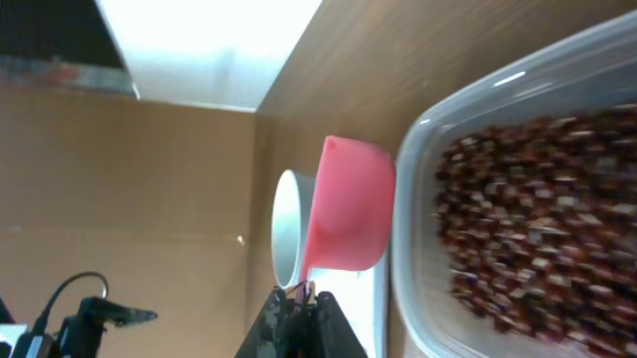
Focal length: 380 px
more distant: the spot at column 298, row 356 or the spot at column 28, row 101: the spot at column 28, row 101
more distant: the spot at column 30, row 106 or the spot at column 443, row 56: the spot at column 30, row 106
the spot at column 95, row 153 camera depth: 1.096m
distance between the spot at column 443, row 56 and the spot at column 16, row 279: 1.204m
